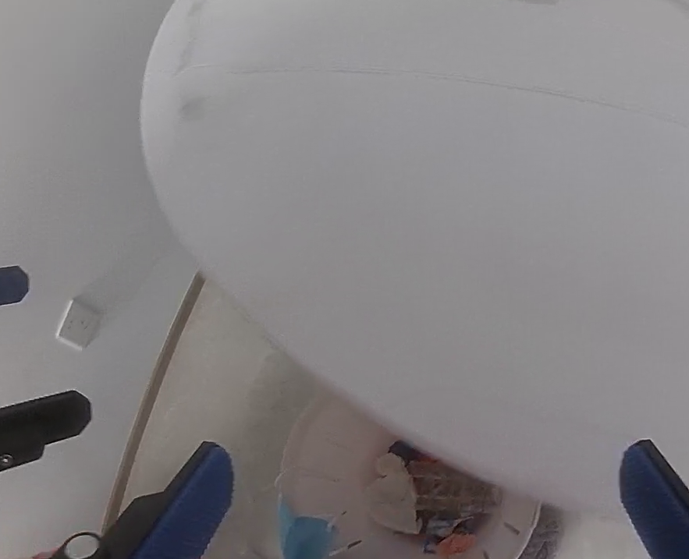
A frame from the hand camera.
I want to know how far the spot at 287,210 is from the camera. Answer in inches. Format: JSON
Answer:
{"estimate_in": 12}
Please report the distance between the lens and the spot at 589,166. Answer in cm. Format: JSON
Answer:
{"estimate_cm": 25}
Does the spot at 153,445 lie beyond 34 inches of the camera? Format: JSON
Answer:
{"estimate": true}
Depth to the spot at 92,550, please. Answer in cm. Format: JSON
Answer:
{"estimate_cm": 7}
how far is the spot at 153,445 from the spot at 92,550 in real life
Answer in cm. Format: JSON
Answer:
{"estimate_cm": 123}
